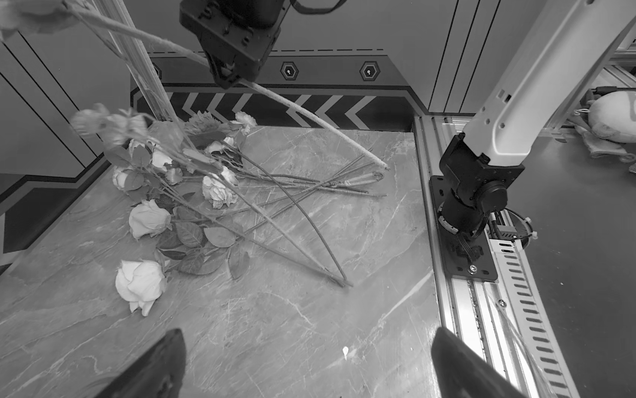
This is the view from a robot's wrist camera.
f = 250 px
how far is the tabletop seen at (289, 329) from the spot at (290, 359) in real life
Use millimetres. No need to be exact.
34
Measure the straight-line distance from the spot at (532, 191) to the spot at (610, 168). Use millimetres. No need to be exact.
175
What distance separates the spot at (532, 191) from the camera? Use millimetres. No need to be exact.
486
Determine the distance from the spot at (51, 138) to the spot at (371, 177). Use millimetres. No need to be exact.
661
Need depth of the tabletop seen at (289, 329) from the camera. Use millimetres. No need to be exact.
347
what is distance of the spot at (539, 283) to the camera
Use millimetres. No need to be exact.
376
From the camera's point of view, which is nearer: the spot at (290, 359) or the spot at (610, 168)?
spot at (290, 359)
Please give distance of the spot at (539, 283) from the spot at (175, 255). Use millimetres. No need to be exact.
546
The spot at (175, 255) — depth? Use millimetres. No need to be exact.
397
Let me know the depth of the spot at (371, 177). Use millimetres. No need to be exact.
521
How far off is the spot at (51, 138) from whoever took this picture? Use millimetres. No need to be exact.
500
